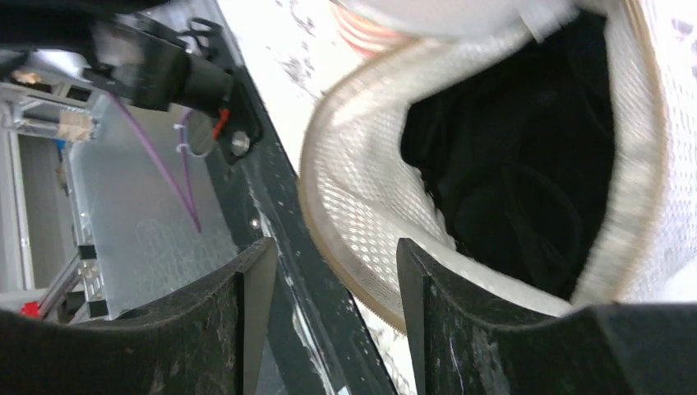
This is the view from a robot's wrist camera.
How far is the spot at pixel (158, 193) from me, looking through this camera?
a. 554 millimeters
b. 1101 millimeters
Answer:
a
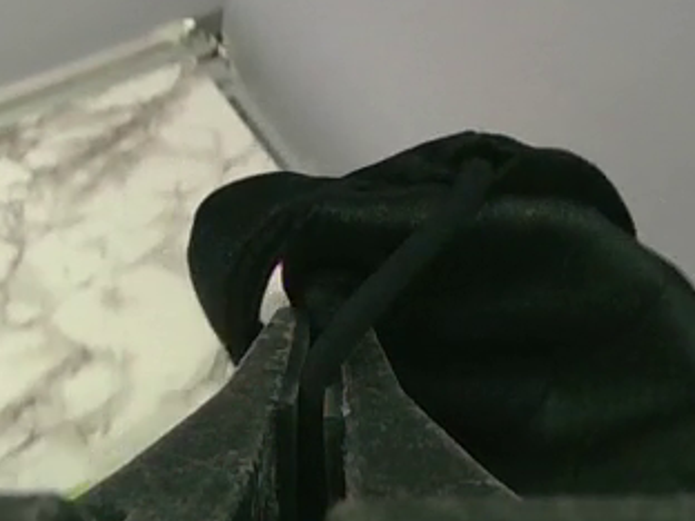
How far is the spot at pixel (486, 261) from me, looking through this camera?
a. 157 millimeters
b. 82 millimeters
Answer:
a
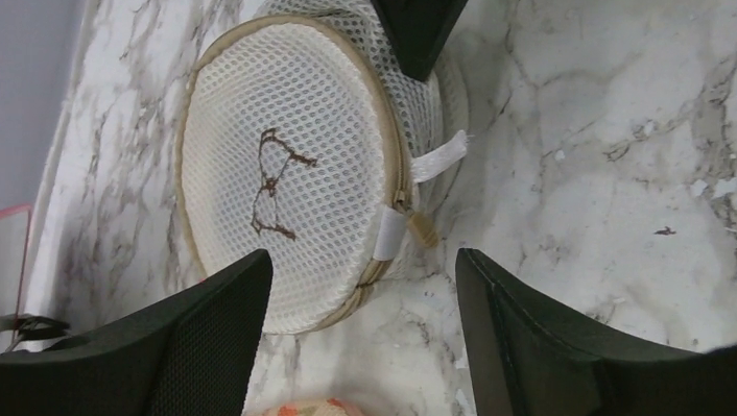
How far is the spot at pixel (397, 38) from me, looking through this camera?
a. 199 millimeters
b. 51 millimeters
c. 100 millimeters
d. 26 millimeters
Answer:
a
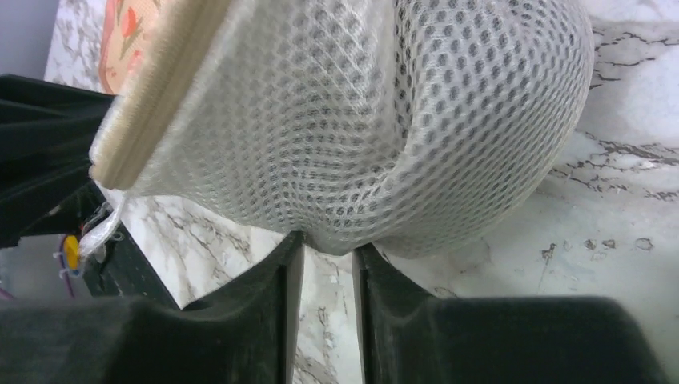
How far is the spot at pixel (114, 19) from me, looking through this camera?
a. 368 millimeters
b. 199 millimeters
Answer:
a
